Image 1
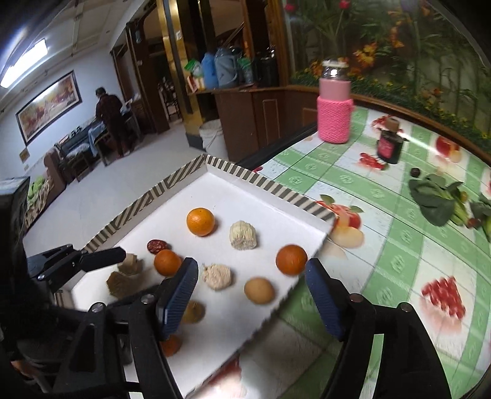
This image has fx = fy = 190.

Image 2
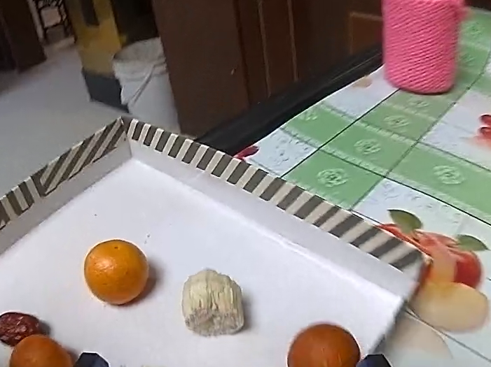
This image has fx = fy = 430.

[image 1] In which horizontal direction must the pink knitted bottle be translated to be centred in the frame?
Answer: left
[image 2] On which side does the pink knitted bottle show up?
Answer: right
